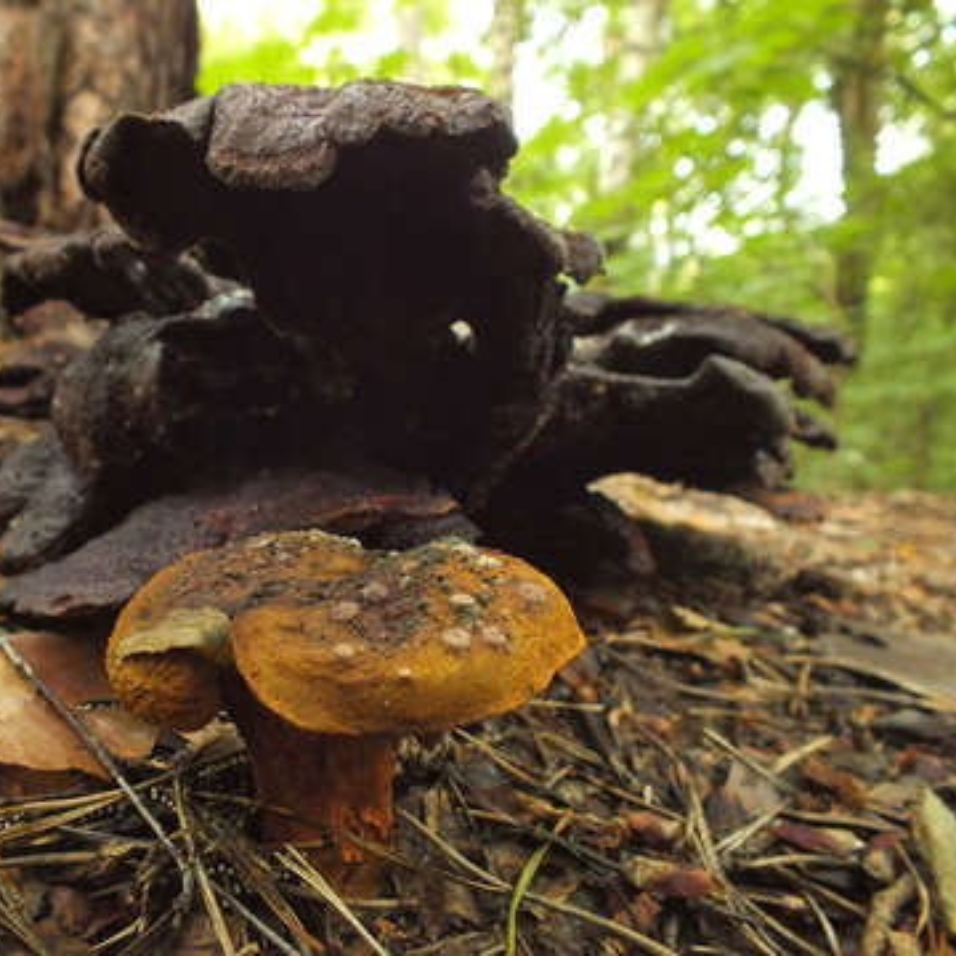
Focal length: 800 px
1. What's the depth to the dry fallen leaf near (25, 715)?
It's about 14.6 centimetres away.
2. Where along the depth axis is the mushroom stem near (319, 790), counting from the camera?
12.9 centimetres from the camera.
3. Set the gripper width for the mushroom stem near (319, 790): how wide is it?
That'd be about 2.6 centimetres.
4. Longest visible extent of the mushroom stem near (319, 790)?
around 4.1 centimetres
